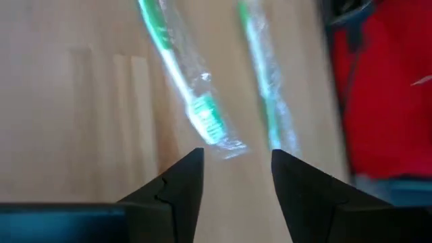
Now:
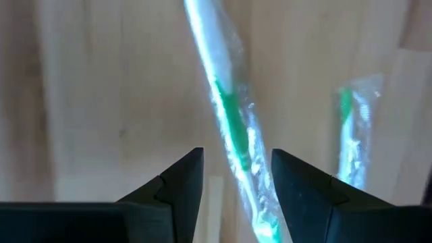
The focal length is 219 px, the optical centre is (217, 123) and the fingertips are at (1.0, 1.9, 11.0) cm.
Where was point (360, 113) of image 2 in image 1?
[257, 20]
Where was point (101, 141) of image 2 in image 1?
out of view
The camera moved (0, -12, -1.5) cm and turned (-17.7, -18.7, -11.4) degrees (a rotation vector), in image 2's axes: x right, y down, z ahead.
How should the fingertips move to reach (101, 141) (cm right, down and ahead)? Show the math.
Match in image 1: out of view, so can't triangulate
Depth by eye: about 10.3 cm
Right of the camera = (x - centre x) * depth / focal length = (101 - 217) * 10.3 / 219 = -5.5 cm
Down from the camera = (y - centre y) * depth / focal length = (141 - 123) * 10.3 / 219 = 0.8 cm
Offset = (right, down, depth) - fingertips = (-5.5, 0.8, 10.3) - (1.0, 1.9, 11.0) = (-6.5, -1.1, -0.7) cm
Would the fingertips close on that exact spot? no
